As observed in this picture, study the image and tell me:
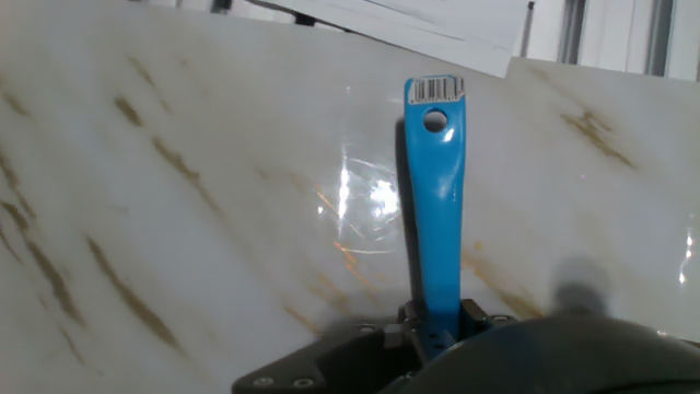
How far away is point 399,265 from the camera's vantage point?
0.800 ft

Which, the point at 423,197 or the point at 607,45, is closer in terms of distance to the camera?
the point at 423,197

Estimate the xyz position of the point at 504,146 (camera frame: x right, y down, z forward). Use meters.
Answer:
(0.075, -0.027, 0.251)

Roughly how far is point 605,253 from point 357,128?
0.137 m

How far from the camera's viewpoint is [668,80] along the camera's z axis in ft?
0.835

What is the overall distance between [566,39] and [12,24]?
291mm

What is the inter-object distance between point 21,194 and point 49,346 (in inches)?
3.02

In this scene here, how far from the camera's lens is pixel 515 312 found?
0.241 meters

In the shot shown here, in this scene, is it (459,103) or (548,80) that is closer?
(459,103)

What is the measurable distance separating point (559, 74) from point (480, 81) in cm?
4.1

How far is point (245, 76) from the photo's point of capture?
0.256 metres

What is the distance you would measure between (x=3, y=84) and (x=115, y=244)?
0.342 feet

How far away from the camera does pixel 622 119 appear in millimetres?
252

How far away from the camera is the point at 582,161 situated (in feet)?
0.819

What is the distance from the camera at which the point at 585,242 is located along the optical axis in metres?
0.244

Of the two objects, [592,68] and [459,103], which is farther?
[592,68]

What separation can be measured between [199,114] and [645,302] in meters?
0.239

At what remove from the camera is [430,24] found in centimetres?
25.7

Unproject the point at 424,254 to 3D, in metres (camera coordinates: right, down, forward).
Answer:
(0.025, 0.021, 0.185)

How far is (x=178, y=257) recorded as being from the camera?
0.803 ft

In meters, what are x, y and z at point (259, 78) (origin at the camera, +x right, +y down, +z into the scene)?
(-0.050, -0.062, 0.256)
